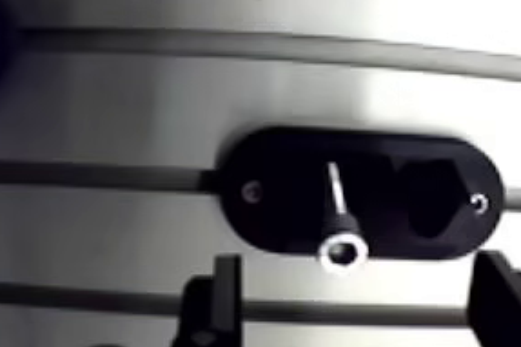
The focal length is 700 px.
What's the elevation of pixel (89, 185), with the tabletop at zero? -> 0.000 m.
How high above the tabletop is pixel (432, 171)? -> 0.020 m.
